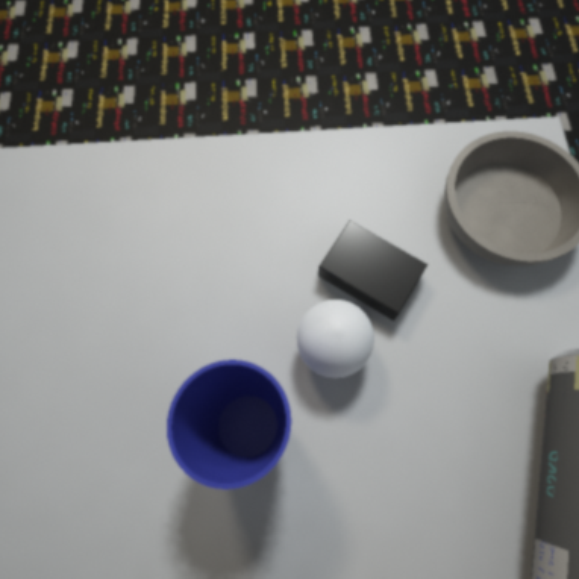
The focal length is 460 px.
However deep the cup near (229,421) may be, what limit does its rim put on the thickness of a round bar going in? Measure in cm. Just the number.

4.8

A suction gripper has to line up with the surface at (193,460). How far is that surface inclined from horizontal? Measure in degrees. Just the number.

86

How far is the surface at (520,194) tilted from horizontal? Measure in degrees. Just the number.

0

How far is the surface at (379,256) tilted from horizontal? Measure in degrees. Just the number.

0

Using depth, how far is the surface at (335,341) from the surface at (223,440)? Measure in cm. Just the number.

8.5

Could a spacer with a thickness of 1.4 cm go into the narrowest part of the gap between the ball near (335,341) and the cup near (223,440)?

Yep.

